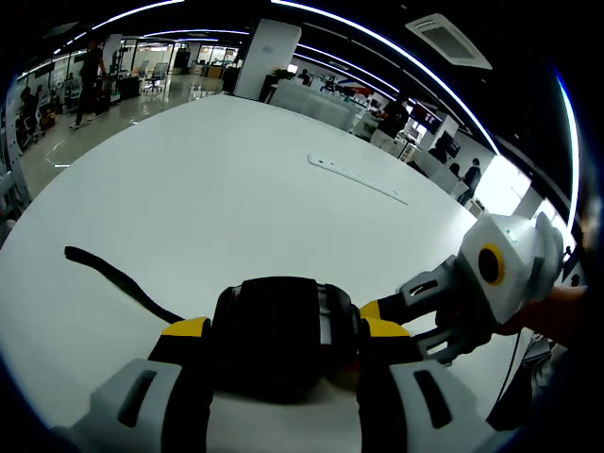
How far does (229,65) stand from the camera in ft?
12.451

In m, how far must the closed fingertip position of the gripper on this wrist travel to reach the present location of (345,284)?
0.108

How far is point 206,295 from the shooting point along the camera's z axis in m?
0.147

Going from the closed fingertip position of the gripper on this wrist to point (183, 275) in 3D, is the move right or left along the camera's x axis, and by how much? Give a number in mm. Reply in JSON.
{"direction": "left", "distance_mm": 103}

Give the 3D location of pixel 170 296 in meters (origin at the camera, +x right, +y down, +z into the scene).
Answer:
(-0.104, 0.057, 0.133)

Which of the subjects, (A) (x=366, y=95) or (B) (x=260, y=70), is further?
(A) (x=366, y=95)

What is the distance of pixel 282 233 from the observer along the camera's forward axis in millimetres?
233

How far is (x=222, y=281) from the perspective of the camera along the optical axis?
6.40 inches

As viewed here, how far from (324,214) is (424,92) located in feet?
20.634

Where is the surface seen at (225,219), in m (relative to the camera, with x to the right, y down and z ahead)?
(-0.081, -0.010, 0.215)

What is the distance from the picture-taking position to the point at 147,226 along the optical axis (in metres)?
0.167

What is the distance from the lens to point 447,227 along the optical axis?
519 millimetres

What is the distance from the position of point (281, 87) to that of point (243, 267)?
1.144 meters

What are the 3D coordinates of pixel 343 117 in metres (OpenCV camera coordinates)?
(0.275, -0.639, 1.001)

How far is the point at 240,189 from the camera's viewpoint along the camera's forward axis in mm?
264

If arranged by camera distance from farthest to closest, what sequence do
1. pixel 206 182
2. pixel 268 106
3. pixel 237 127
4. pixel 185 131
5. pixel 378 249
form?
pixel 268 106 > pixel 237 127 > pixel 185 131 > pixel 378 249 > pixel 206 182

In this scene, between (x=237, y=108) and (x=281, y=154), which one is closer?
(x=281, y=154)

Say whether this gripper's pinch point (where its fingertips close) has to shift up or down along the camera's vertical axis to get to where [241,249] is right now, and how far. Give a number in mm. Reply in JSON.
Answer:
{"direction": "up", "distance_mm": 37}

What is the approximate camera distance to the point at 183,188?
22.5 cm

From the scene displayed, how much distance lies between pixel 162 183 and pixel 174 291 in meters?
0.156

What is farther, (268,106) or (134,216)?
(268,106)

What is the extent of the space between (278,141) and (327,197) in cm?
22.4

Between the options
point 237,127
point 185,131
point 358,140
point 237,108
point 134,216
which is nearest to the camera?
point 134,216

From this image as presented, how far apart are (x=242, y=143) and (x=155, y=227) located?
0.883 feet

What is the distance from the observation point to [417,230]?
38.8cm

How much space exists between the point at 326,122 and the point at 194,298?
44.34 inches

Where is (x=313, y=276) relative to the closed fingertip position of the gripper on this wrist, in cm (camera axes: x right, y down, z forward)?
(1.5, -0.8, 8.8)
